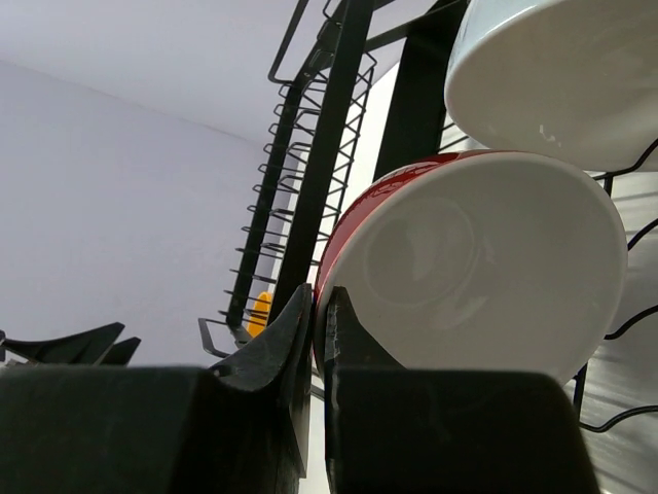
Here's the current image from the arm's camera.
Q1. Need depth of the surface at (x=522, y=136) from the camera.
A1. 15.5 cm

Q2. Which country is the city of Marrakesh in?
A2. Marrakesh is in Morocco.

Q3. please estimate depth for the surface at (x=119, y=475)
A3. 2.9 cm

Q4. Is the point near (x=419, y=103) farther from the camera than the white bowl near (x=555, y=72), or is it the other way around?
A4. The point near (x=419, y=103)

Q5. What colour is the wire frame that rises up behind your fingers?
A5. Black

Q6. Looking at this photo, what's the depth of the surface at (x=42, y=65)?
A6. 77.0 cm

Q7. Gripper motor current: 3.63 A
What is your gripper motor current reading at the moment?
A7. My gripper motor current is reading 3.63 A.

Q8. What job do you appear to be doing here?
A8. Handling dishes at a drying rack

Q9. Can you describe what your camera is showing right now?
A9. I'm looking up at a tilted view of a black wire rack with crockery in it, against pale walls. My dark gripper fingers are at the rim of a piece that is red outside and white inside, and another white piece sits beside it. A small orange-yellow object is visible behind the rack.

